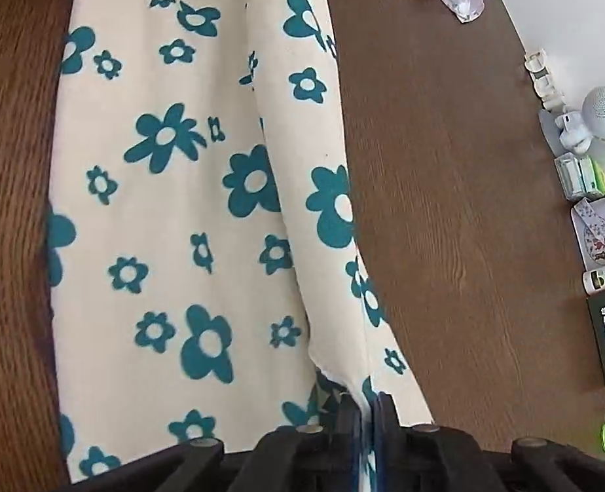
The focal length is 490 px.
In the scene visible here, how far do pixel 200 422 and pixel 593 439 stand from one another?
420 mm

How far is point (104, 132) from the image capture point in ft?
0.489

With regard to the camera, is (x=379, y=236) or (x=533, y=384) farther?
(x=533, y=384)

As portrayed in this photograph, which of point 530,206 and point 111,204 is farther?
point 530,206

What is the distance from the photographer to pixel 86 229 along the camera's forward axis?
139 mm

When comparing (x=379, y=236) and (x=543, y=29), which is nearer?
(x=379, y=236)

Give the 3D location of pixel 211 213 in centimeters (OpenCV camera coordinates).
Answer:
(-3.0, -1.1, 15.9)

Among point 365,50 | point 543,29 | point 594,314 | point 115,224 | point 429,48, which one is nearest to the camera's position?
point 115,224

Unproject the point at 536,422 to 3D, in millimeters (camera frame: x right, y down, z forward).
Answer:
(172, 130, 317)

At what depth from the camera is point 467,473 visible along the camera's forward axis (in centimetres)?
7.2

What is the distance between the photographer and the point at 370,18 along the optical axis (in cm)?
34.1

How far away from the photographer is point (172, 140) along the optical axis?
0.160 m

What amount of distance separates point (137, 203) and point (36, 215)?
1.46 inches

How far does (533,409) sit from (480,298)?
101 mm

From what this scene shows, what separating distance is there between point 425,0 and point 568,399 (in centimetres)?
40.3

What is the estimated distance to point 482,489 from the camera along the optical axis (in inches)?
2.56

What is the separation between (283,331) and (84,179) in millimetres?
80

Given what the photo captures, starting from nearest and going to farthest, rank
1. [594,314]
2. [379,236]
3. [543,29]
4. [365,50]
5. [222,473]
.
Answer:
[222,473], [379,236], [365,50], [594,314], [543,29]

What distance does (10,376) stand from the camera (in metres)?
0.125

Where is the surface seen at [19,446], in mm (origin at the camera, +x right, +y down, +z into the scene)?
(-86, 56, 119)

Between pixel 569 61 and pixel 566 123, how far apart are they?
13.0 centimetres

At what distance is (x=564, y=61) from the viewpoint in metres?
0.610

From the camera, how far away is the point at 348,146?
268 millimetres
